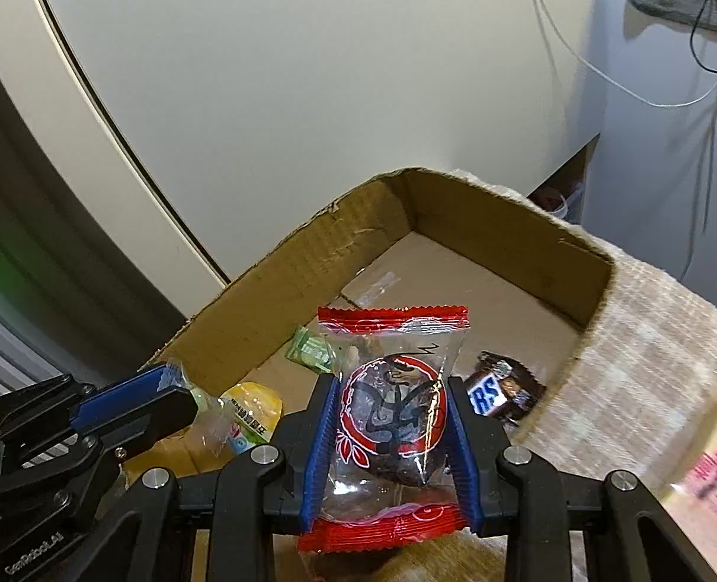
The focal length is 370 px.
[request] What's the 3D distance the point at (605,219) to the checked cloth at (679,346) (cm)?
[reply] 58.2 centimetres
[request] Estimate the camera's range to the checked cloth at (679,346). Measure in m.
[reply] 0.156 metres
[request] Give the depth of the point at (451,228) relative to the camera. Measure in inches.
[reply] 9.7 inches
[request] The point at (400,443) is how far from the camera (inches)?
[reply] 3.7 inches
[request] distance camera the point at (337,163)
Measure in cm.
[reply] 26.7 centimetres
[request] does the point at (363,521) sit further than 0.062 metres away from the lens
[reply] yes
